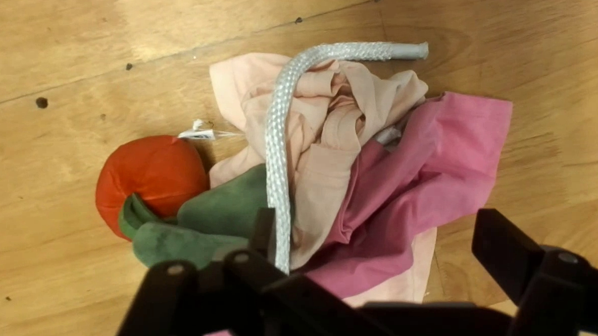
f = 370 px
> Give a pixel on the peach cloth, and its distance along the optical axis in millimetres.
[325, 168], 235 millimetres
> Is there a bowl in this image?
no
